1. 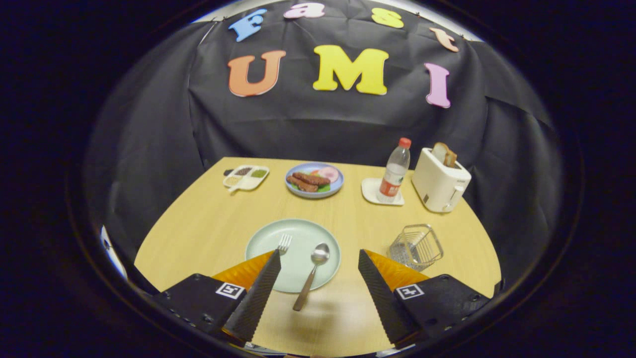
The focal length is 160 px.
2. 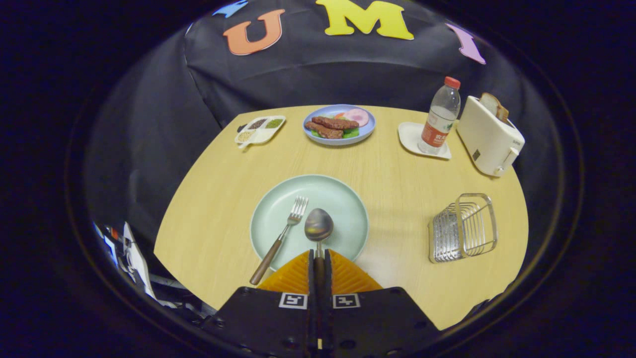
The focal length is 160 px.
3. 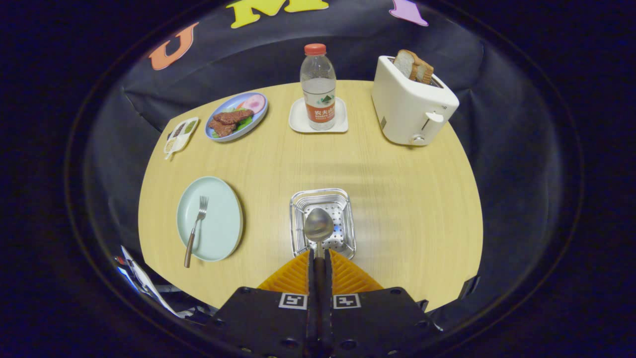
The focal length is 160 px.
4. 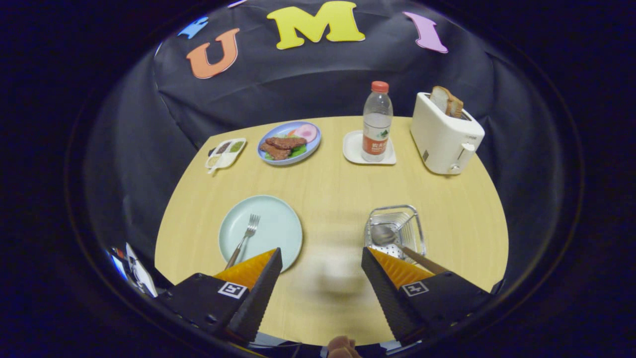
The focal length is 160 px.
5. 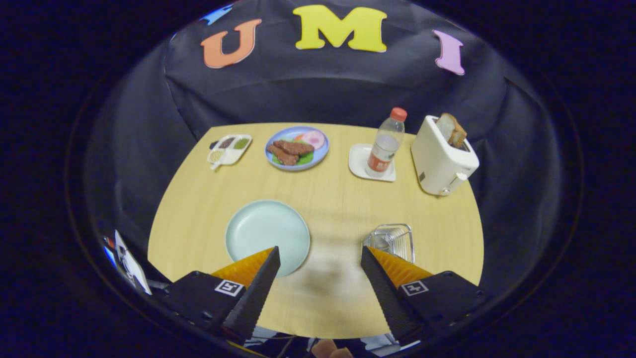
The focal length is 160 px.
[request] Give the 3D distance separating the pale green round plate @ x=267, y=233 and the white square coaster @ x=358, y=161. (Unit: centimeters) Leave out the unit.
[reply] 33.2
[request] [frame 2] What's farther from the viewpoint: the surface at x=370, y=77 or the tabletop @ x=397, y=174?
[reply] surface at x=370, y=77
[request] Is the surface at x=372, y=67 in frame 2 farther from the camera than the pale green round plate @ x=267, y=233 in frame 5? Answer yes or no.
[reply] yes
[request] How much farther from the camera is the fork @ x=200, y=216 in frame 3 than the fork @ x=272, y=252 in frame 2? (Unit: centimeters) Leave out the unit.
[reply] 6.5
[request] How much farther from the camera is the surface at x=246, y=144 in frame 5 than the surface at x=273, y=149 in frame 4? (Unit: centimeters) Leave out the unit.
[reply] 7.1
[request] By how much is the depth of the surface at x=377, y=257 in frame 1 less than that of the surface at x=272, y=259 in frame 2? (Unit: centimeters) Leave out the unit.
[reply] 10.8
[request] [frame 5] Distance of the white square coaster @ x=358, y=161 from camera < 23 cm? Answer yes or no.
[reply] no
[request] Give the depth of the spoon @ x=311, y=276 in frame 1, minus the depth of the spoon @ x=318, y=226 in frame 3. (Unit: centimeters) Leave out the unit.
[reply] 9.2
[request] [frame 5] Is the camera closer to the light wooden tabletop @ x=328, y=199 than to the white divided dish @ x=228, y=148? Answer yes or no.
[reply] yes
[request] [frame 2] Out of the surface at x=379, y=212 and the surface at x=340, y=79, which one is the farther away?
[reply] surface at x=340, y=79
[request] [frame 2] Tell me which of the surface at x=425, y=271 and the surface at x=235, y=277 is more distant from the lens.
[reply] surface at x=235, y=277
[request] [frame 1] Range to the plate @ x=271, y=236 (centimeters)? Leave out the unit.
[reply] 34.3
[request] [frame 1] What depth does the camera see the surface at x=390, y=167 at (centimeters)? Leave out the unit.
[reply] 40.6
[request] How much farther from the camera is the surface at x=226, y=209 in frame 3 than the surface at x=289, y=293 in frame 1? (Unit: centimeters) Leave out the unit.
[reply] 5.7
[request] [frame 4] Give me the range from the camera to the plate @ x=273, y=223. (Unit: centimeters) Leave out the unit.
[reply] 31.8
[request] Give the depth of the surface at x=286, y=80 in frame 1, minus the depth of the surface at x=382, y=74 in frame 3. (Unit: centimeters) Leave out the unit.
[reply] 33.4
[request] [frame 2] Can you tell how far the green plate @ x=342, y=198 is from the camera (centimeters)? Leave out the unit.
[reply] 28.4
